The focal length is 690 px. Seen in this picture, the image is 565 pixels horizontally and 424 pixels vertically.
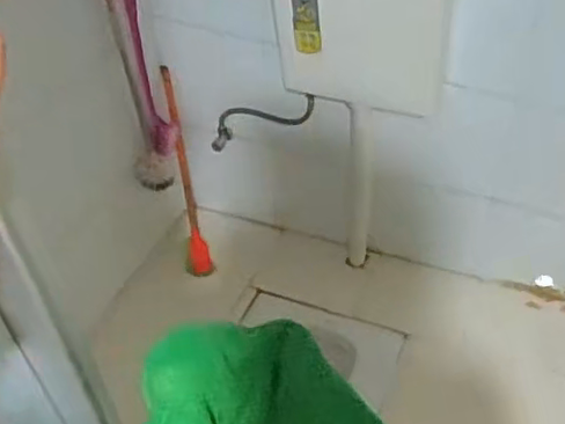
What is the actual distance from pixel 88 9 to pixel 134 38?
14.2 centimetres

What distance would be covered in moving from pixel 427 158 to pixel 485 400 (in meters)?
0.655

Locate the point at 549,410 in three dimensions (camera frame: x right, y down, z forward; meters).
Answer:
(0.637, 0.477, 1.537)

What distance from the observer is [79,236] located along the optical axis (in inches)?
64.16

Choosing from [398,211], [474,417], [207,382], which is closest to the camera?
[207,382]

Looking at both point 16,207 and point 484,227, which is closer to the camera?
point 16,207

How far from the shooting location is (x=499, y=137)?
1.776 meters

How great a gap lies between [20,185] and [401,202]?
90.2 cm

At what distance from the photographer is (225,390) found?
14.83 inches

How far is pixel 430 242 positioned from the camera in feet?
6.176

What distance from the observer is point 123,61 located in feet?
5.276

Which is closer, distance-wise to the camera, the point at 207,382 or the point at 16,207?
the point at 207,382

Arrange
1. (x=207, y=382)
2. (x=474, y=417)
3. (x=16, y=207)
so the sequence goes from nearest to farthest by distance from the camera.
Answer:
(x=207, y=382)
(x=16, y=207)
(x=474, y=417)

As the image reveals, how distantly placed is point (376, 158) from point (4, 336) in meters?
1.497

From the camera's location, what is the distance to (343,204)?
189.8 centimetres

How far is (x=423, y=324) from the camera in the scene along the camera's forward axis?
6.095 feet

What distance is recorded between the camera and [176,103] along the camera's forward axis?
1864 mm

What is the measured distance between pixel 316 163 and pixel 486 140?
461mm

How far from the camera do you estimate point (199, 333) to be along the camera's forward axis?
37.1 centimetres

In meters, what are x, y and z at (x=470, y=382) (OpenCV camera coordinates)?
(0.486, 0.445, 1.704)

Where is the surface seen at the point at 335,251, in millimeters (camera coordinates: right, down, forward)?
(152, 115, 1949)

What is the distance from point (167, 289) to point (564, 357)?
1.056 metres

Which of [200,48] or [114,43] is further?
[200,48]
